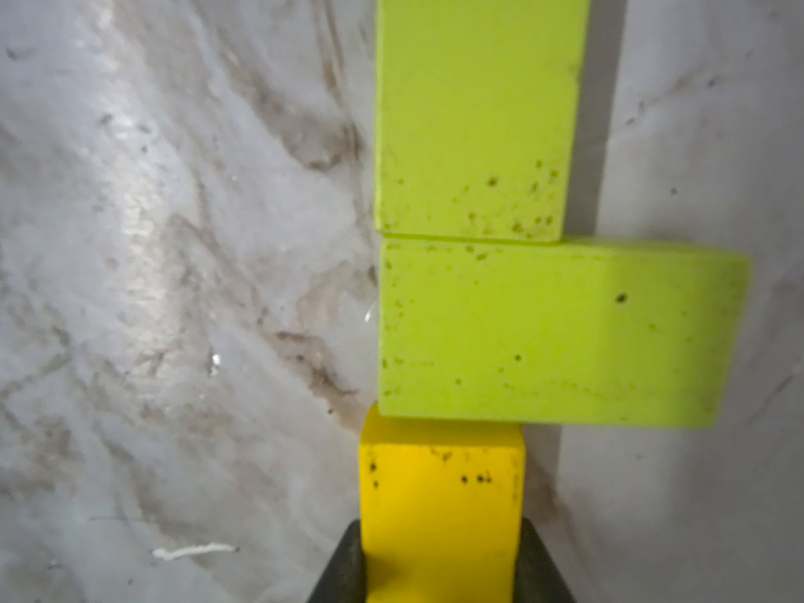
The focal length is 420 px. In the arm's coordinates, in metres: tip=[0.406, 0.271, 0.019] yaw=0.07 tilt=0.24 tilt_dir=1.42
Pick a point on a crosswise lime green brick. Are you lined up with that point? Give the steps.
Crosswise lime green brick: at (556, 332)
Where the gripper would land: (443, 542)
Gap right in the picture ≈ 0.017 m
Gap up in the picture ≈ 0.050 m
Picture right, in the arm's axes = (cos(yaw), sin(yaw)) = (cos(0.07), sin(0.07)) = (0.998, 0.070)
Picture up, in the arm's axes = (-sin(yaw), cos(yaw)) = (-0.070, 0.998)
Move = gap right × picture right + gap up × picture up = 0.017 × (0.998, 0.070) + 0.050 × (-0.070, 0.998) = (0.013, 0.051) m
New position = tip + move = (0.406, 0.271) + (0.013, 0.051) = (0.419, 0.322) m
Length of the move = √(0.013² + 0.051²) = 0.053 m
Lined up (within 0.02 m)? 0.053 ≥ 0.02, so no
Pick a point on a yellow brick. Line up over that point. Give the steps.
Yellow brick: at (442, 488)
Where the gripper would land: (443, 542)
Gap right in the picture ≈ -0.001 m
Gap up in the picture ≈ 0.022 m
Picture right, in the arm's axes = (cos(yaw), sin(yaw)) = (cos(0.07), sin(0.07)) = (0.998, 0.070)
Picture up, in the arm's axes = (-sin(yaw), cos(yaw)) = (-0.070, 0.998)
Move = gap right × picture right + gap up × picture up = -0.001 × (0.998, 0.070) + 0.022 × (-0.070, 0.998) = (-0.003, 0.022) m
New position = tip + move = (0.406, 0.271) + (-0.003, 0.022) = (0.403, 0.293) m
Length of the move = √((-0.003)² + 0.022²) = 0.022 m
Lined up to begin with (within 0.02 m)? 0.022 ≥ 0.02, so no
